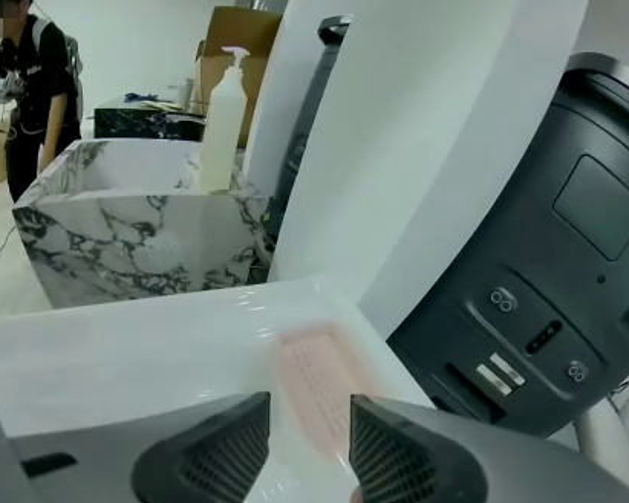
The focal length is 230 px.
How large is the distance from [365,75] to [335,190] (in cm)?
14.6

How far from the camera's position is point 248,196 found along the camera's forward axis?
0.45 meters

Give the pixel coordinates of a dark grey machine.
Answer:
[588, 254]

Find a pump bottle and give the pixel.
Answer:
[225, 116]

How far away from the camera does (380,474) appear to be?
67 millimetres

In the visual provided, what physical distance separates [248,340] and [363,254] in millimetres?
160

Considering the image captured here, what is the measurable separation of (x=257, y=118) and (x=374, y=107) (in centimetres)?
91.3

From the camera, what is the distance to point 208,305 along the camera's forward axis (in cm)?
22.1

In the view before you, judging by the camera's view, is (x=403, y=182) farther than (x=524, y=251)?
No

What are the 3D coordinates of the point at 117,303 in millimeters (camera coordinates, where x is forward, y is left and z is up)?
(177, 189, -44)

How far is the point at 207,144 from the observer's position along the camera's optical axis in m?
0.44

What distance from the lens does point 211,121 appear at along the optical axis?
1.369 feet

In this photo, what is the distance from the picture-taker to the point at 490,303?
388mm

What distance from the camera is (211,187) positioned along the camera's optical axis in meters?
0.48

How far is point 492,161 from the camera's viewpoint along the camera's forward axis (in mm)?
243

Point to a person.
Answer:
[31, 71]

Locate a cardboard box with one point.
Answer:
[239, 29]

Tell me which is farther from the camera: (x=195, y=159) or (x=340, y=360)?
(x=195, y=159)

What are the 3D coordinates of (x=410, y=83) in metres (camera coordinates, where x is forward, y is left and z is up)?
(0.202, -0.095, 0.171)

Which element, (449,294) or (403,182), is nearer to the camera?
(403,182)

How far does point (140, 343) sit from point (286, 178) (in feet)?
2.81
